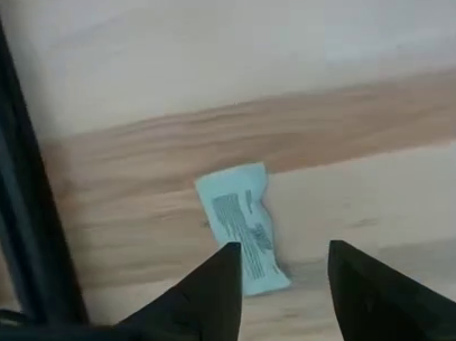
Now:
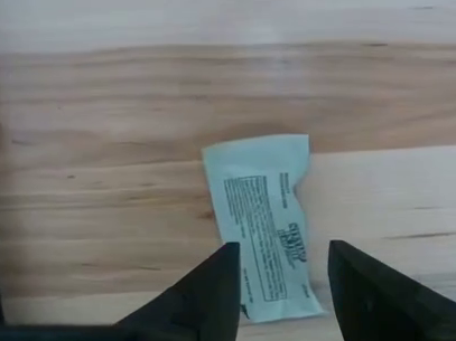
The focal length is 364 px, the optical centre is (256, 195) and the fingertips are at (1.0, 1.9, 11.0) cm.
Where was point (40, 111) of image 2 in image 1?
[96, 167]
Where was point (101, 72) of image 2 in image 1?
[130, 137]
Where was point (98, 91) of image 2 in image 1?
[129, 150]
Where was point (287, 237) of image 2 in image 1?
[256, 233]
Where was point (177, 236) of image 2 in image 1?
[188, 239]
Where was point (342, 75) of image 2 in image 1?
[282, 118]
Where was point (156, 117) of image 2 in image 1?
[166, 163]
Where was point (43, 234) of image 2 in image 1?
[103, 246]
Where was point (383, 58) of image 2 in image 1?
[311, 102]
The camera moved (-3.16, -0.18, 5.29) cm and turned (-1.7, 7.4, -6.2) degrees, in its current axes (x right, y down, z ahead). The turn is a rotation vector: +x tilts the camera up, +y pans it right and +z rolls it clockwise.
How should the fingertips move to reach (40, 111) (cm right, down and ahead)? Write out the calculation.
Same point in image 1: (96, 167)
Lens distortion: small
With the camera's turn undone = (96, 167) rotated by (1.7, -7.4, 6.2) degrees = (41, 133)
Shift in y = 133 - 111 = 22 px
Pixels from centre = 133 - 195 = -62 px
Depth = (focal length * move down - pixels from centre * move ahead) / shift = (364 * (-0.18) - (-62) * 5.29) / 22 = (-65.52 - (-327.98)) / 22 = 262.46 / 22 = 11.9 cm
Right of the camera = (x - centre x) * depth / focal length = (40 - 256) * 11.9 / 364 = -7.1 cm
Down from the camera = (y - centre y) * depth / focal length = (111 - 195) * 11.9 / 364 = -2.7 cm
Offset = (right, down, depth) - fingertips = (-7.1, -2.7, 11.9) - (1.0, 1.9, 11.0) = (-8.1, -4.6, 0.9) cm
If I closed now, would that point be between the fingertips? no
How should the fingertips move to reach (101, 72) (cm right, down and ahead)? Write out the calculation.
Same point in image 1: (130, 137)
Lens distortion: small, but the parallax is too slight for a reliable depth
Depth ≈ 11.0 cm
Right of the camera = (x - centre x) * depth / focal length = (101 - 256) * 11.0 / 364 = -4.7 cm
Down from the camera = (y - centre y) * depth / focal length = (72 - 195) * 11.0 / 364 = -3.7 cm
Offset = (right, down, depth) - fingertips = (-4.7, -3.7, 11.0) - (1.0, 1.9, 11.0) = (-5.7, -5.6, 0.0) cm
If I closed now, would that point be between the fingertips? no
